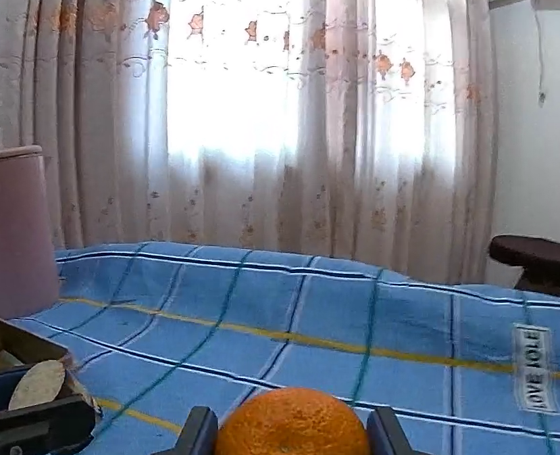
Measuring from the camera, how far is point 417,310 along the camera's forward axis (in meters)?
0.362

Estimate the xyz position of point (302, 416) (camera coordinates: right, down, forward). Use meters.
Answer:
(0.006, 0.048, 0.099)

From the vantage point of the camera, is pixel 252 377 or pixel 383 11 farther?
pixel 383 11

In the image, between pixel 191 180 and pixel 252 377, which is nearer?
pixel 252 377

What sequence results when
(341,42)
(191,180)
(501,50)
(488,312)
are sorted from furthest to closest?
(501,50) → (341,42) → (191,180) → (488,312)

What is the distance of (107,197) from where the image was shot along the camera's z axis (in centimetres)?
110.4

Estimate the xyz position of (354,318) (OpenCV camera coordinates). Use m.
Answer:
(0.071, 0.085, 0.379)

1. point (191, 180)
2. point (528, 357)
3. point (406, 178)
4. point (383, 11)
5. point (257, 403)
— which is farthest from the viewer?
point (406, 178)

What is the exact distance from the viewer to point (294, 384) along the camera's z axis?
31.0cm

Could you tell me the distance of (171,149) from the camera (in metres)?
1.203

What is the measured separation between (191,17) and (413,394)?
1.248 metres

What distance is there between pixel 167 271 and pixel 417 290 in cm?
28.7

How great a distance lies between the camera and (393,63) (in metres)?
1.706

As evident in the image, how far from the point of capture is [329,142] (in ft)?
4.878

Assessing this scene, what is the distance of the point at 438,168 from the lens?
200.7 cm

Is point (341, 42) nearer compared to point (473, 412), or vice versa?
point (473, 412)

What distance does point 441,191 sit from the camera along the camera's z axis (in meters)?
2.022

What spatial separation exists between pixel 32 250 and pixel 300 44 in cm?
125.5

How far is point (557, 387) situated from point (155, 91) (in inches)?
45.97

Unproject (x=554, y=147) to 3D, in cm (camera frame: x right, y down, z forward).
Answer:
(157.2, -54.9, 200.7)

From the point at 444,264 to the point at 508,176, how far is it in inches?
29.08

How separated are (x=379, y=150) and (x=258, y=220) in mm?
652

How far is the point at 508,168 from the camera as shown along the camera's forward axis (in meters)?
2.245
